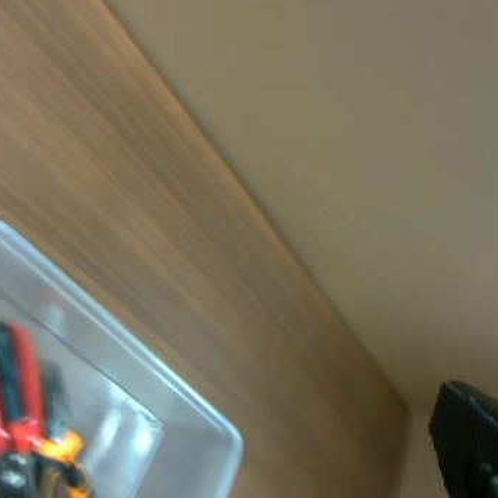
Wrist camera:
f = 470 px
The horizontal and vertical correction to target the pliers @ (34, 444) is 142 mm left and 235 mm down.
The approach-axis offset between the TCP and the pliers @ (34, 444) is 187 mm.
